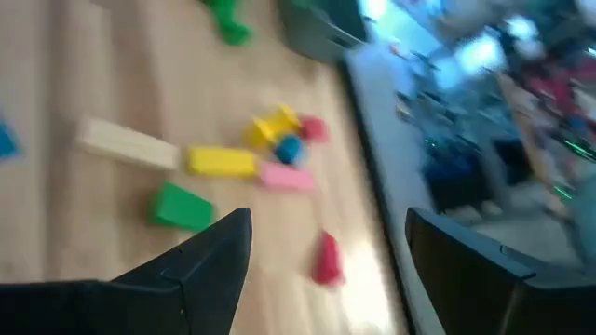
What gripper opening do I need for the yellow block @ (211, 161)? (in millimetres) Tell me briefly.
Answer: The yellow block @ (211, 161) has a width of 27 mm.
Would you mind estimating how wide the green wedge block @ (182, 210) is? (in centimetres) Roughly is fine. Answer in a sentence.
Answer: A gripper closing on the green wedge block @ (182, 210) needs an opening of about 3 cm.
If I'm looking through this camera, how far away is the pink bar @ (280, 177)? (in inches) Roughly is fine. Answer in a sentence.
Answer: In this image, the depth of the pink bar @ (280, 177) is roughly 14 in.
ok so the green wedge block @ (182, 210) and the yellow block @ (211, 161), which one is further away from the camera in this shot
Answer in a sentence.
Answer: Of the green wedge block @ (182, 210) and the yellow block @ (211, 161), the more remote from the camera is the yellow block.
